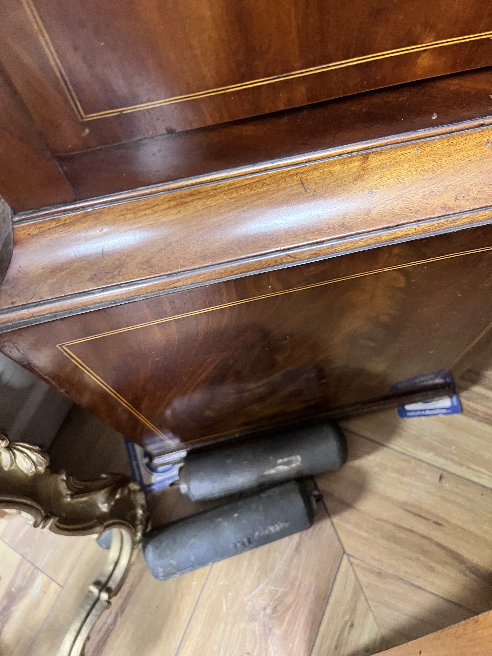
(1) Where along the depth axis is the grey metal weight at (229, 529), counting from the camera in centimeters?
Solution: About 54.2 centimeters from the camera.
(2) how far apart the grey metal weight at (229, 529) and the blue auction label at (428, 405)
Give it in centimeters.
Solution: It's about 26.1 centimeters.
(3) Is it the case that the blue auction label at (428, 405) is closer to the camera than the spot at (203, 114)? (yes/no)
Solution: No
(4) What's the distance to the spot at (383, 463) from the camera position in centimeters?
Solution: The depth is 60.7 centimeters.
